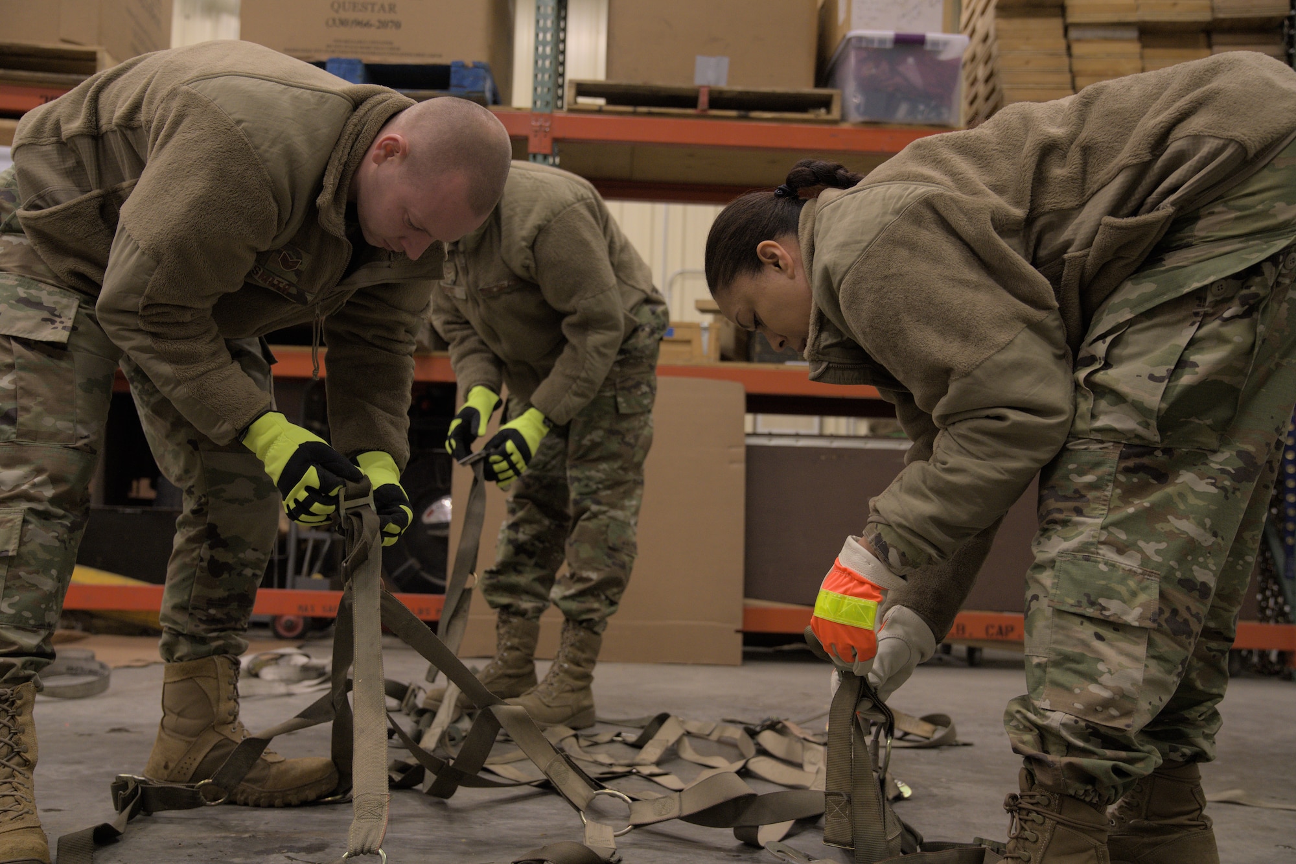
Q1. For my depth test, please say which of the orange safety glove at pixel (851, 607) and the tan combat boot at pixel (218, 735) is the farther object.
A1. The tan combat boot.

Q2. Give me the direct distance from the yellow-green work glove at pixel (299, 467) to the clear plastic storage bin at pixel (899, 77). A rough figure will do.
A2. Around 2.7 metres.

Q3. Between the clear plastic storage bin and the yellow-green work glove at pixel (299, 467), which is further from where the shot was taken?
A3. The clear plastic storage bin.

Q4. Work out how far the surface at (893, 93) is from the camera's viewpoint. A rough figure will do.
A4. Around 3.9 metres.

Q5. Guess how far the surface at (1070, 11) is from the lens. A rough figure will do.
A5. Around 3.9 metres.

Q6. How much farther away does the surface at (356, 9) sit than the surface at (1061, 473)? A rough figure will do.
A6. Around 2.1 metres.

Q7. If you measured straight from the tan combat boot at pixel (218, 735) to the surface at (1070, 11) with a ruler, what would you get? A rough figure will do.
A7. Around 3.4 metres.

